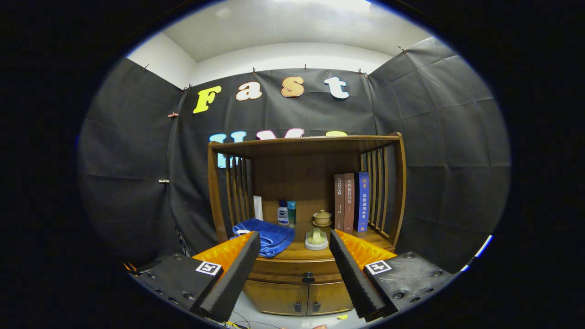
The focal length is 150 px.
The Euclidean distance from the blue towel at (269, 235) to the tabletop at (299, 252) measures 4 inches.
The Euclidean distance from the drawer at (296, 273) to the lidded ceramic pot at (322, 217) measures 12 inches.
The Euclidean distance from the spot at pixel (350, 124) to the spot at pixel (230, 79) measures 51 inches.
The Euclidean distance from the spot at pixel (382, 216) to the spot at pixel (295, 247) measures 13 inches.
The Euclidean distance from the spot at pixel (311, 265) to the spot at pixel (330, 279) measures 4 inches.
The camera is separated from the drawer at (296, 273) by 14 inches.
